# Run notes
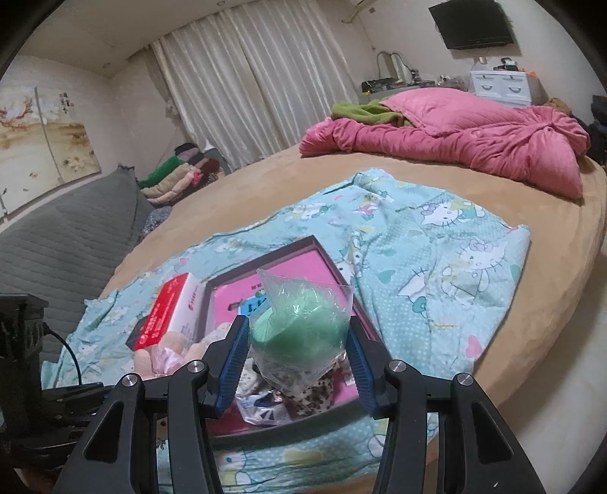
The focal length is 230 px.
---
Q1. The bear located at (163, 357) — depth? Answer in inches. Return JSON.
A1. {"answer_in": 6.6}

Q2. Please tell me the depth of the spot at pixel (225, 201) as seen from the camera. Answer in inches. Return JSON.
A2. {"answer_in": 41.3}

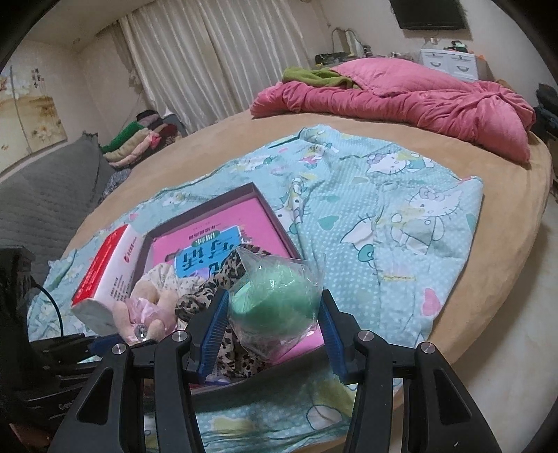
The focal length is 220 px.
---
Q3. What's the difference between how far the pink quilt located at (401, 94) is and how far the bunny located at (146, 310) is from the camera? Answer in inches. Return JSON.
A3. {"answer_in": 10.6}

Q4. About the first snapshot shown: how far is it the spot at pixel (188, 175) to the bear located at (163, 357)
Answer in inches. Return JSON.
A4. {"answer_in": 77.7}

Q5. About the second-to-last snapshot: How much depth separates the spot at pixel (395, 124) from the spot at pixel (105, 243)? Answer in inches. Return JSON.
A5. {"answer_in": 7.5}

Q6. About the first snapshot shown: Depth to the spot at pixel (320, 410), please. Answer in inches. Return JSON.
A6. {"answer_in": 7.1}

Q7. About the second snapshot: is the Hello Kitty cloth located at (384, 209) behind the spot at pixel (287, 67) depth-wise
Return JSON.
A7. {"answer": false}

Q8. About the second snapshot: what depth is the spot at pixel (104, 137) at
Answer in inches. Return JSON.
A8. {"answer_in": 74.1}

